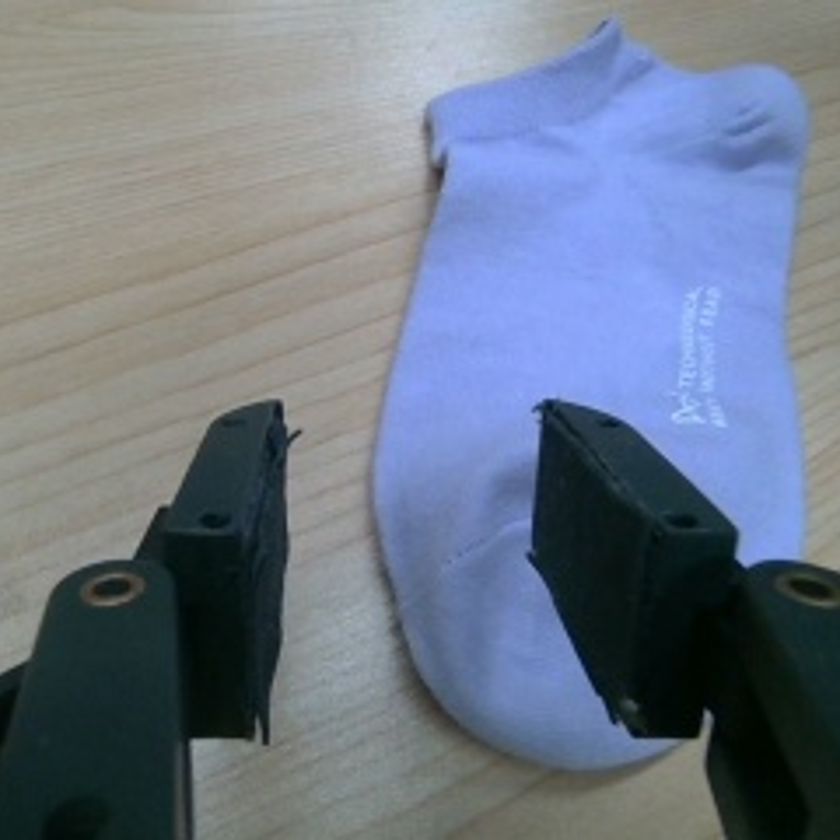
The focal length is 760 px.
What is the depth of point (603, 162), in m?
0.19
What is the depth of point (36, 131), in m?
0.19
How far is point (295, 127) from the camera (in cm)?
19.8
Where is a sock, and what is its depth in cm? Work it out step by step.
Location: (596, 299)
Opposite edges: (387, 393), (793, 397)
Size in pixels = sqrt((793 - 387)**2 + (397 - 393)**2) = 406 px
Physical size ~ 8.4 cm
Distance from the camera = focal length * physical size / size in pixels = 760 * 8.4 / 406 = 15.7 cm
